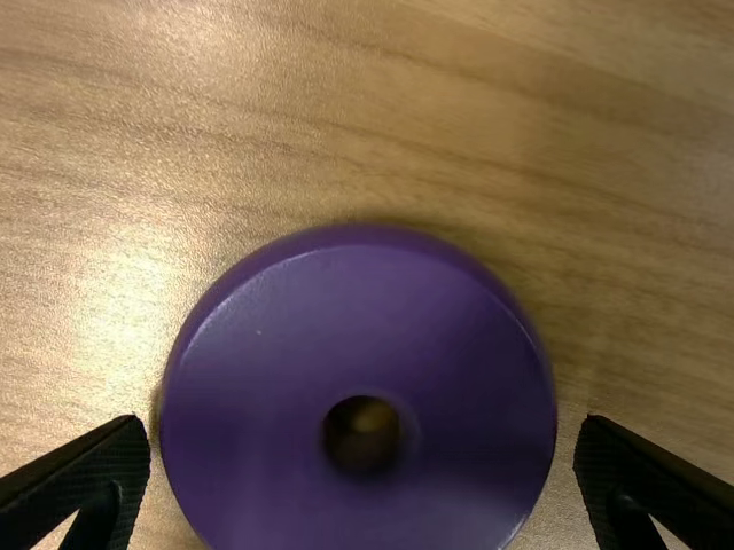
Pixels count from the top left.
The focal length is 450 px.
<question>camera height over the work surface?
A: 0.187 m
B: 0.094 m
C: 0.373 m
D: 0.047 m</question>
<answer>B</answer>
